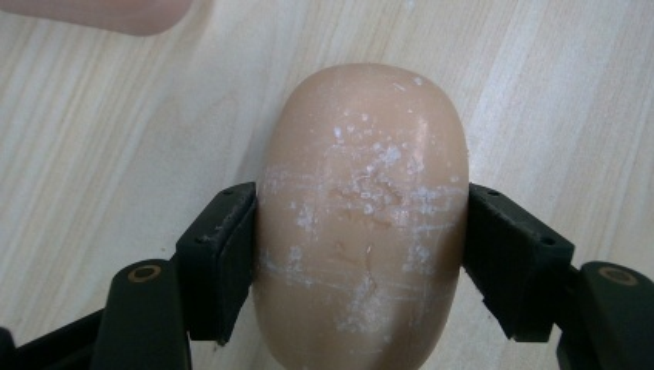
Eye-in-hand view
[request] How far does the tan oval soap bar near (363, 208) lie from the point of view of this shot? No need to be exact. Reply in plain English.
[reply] That's 75 millimeters.
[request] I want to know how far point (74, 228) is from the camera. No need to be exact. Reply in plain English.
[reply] I'd say 126 millimeters.
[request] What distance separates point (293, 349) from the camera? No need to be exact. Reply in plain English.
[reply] It's roughly 79 millimeters from the lens.
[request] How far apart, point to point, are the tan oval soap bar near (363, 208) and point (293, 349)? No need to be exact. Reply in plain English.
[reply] I'd say 38 millimeters.
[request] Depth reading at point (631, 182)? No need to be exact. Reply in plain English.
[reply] About 127 millimeters from the camera.
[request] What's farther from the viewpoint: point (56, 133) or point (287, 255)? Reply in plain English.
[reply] I think point (56, 133).
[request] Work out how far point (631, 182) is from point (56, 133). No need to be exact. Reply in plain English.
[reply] Straight line: 221 millimeters.
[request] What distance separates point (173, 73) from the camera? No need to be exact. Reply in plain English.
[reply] I'd estimate 127 millimeters.
